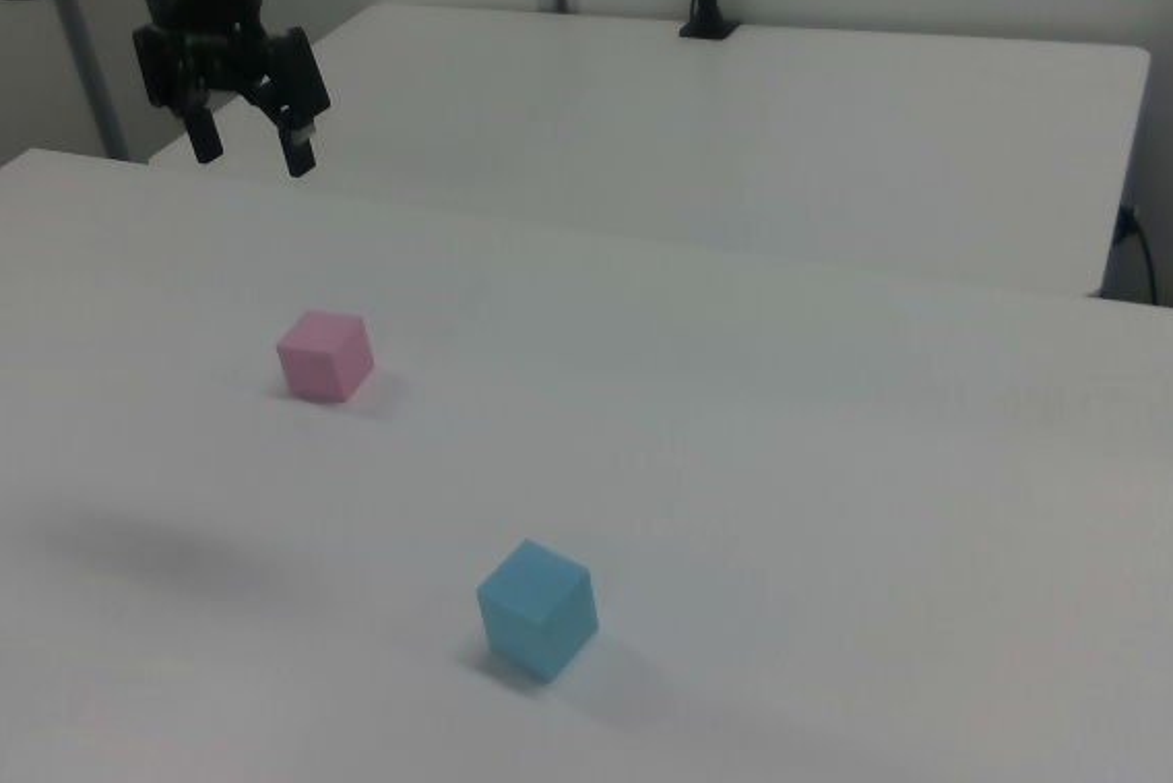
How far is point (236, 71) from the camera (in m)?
0.85
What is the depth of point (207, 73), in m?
0.87
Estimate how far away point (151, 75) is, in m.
0.90
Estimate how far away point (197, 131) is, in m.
0.92
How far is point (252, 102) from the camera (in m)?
0.85
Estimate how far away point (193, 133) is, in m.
0.92
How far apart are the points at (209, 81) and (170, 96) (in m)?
0.05
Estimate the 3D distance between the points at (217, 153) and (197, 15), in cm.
14.4
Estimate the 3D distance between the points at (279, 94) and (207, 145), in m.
0.09
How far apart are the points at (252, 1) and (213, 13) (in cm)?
3.1
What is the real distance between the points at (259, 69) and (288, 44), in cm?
4.4
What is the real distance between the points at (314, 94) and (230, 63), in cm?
6.0
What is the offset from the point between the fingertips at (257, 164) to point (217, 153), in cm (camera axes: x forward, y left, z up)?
2.4, 3.5, 1.0
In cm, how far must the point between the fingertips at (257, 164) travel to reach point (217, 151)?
4.4
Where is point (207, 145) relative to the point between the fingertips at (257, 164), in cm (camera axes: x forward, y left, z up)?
1.5, 4.0, 1.5
